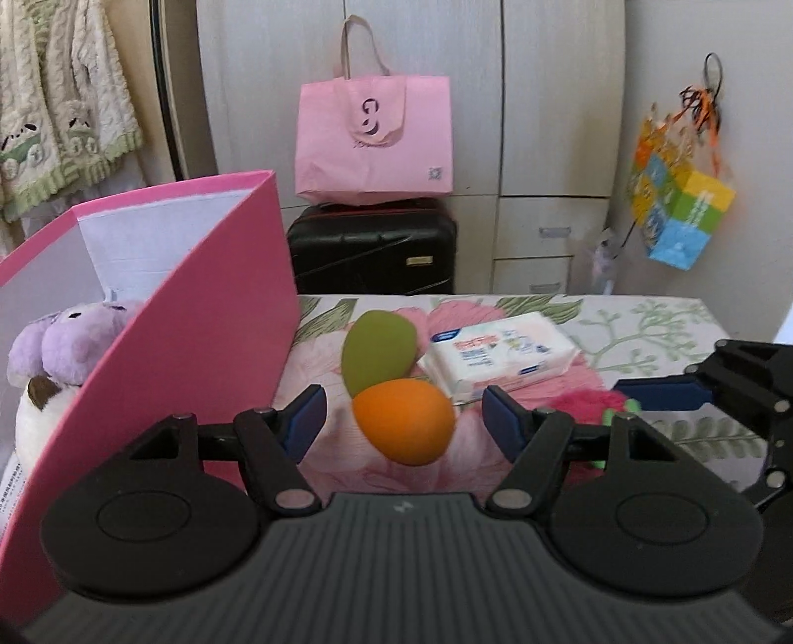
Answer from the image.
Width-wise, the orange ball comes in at four centimetres.
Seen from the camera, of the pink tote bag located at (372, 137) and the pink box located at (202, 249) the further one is the pink tote bag.
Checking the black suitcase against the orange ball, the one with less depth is the orange ball.
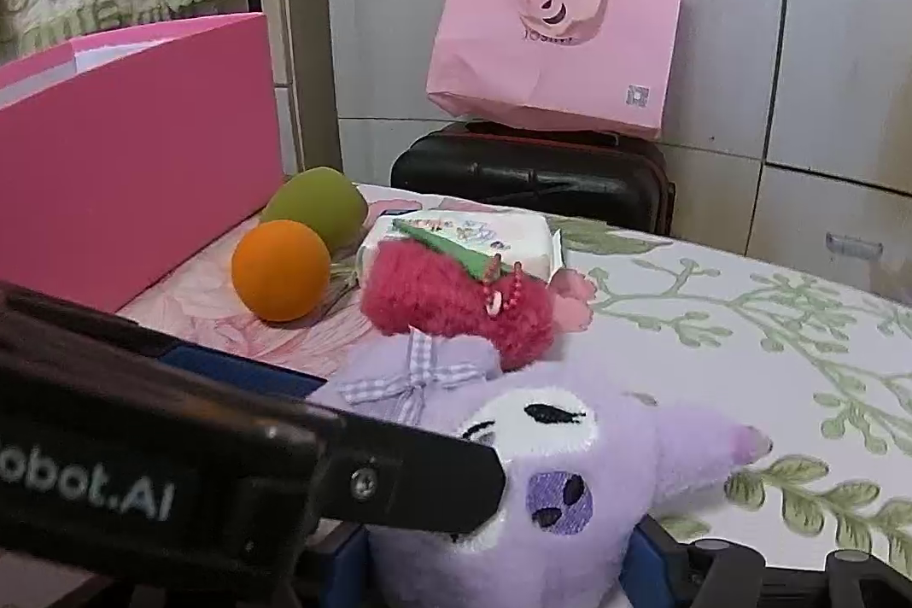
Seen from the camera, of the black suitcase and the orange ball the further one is the black suitcase.
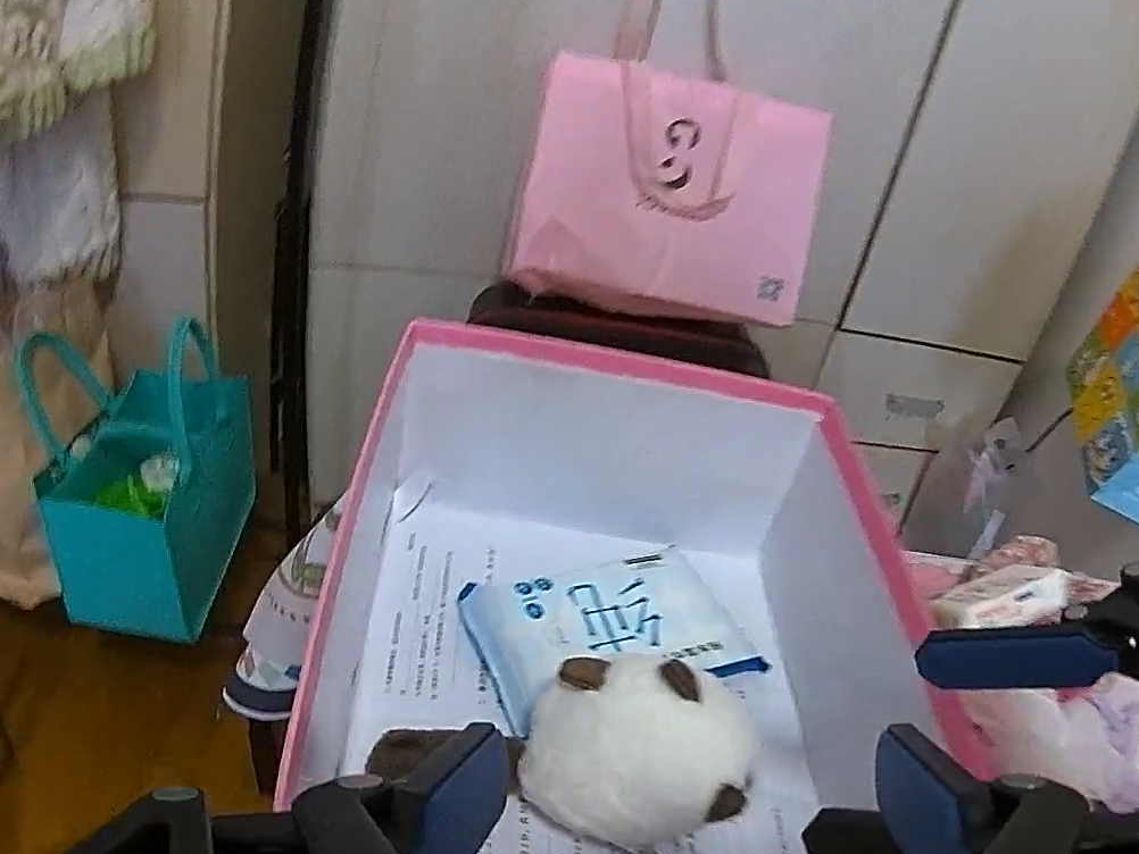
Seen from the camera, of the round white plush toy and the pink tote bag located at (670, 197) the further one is the pink tote bag.
